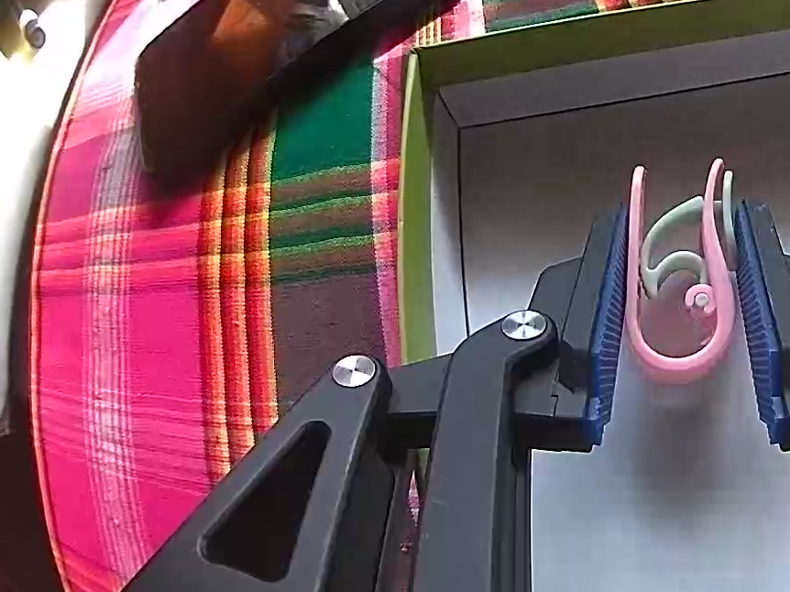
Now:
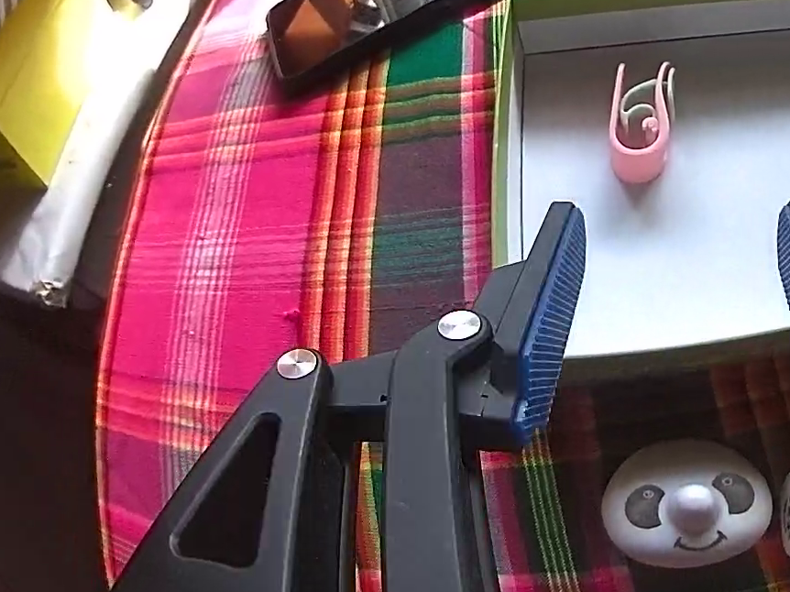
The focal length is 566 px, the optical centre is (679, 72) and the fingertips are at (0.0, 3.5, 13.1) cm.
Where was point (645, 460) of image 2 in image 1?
out of view
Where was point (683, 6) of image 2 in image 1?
[708, 44]
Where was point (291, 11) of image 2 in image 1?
[159, 56]
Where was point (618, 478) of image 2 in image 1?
out of view
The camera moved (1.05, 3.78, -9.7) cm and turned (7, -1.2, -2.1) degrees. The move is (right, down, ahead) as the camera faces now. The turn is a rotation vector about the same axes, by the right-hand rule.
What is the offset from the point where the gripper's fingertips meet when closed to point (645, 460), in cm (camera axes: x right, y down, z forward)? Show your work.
Match in image 1: out of view, so can't triangulate
Depth by eye ≈ 12.8 cm
Right of the camera ≈ -0.9 cm
Down from the camera ≈ 10.6 cm
Offset = (right, down, depth) - fingertips = (-0.9, 10.6, 12.8) - (0.0, 3.5, 13.1) = (-0.9, 7.1, -0.3) cm
Would closing now pinch that exact spot? no
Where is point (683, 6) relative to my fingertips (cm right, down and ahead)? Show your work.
Match in image 1: (708, 44)
Lens distortion: small
Corrected for the turn = (708, 44) rotated by (-7, 1.2, 2.1) degrees = (720, 115)
Shift in y = 115 - 6 = 109 px
Pixels from centre = 115 - 72 = 43 px
Depth = (focal length × move down - pixels from centre × move ahead) / shift = (566 × 3.78 - 43 × (-9.7)) / 109 = (2139.48 - (-417.1)) / 109 = 2556.58 / 109 = 23.5 cm
Right of the camera = (x - centre x) × depth / focal length = (683 - 679) × 23.5 / 566 = 0.2 cm
Down from the camera = (y - centre y) × depth / focal length = (6 - 72) × 23.5 / 566 = -2.7 cm
Offset = (right, down, depth) - fingertips = (0.2, -2.7, 23.5) - (0.0, 3.5, 13.1) = (0.2, -6.2, 10.4) cm
Would closing now pinch that exact spot? no
